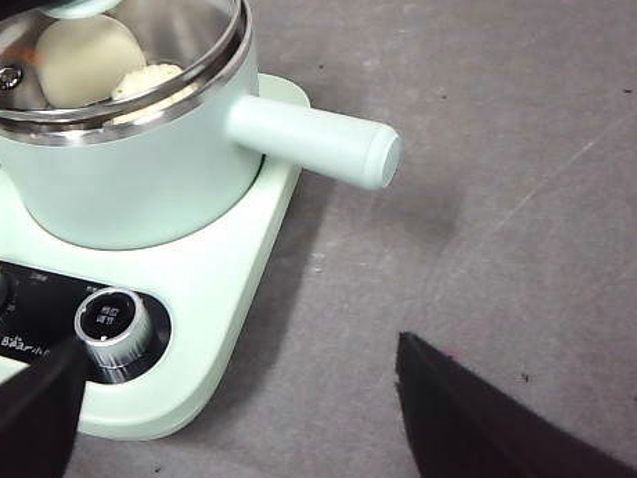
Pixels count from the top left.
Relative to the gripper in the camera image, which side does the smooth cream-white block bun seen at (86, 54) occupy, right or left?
left

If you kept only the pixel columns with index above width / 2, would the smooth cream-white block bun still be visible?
no

